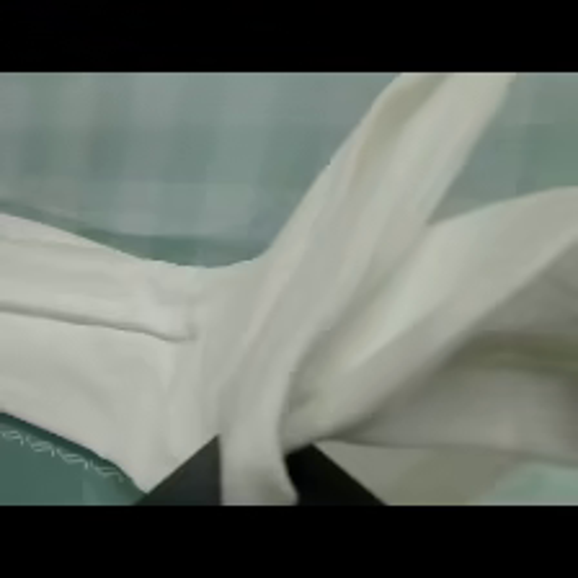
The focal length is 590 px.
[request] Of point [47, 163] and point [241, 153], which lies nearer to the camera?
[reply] Point [241, 153].
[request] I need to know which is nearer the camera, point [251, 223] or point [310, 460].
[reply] Point [310, 460].
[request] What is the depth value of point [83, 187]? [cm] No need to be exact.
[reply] About 45 centimeters.
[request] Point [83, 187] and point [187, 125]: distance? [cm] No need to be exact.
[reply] About 10 centimeters.
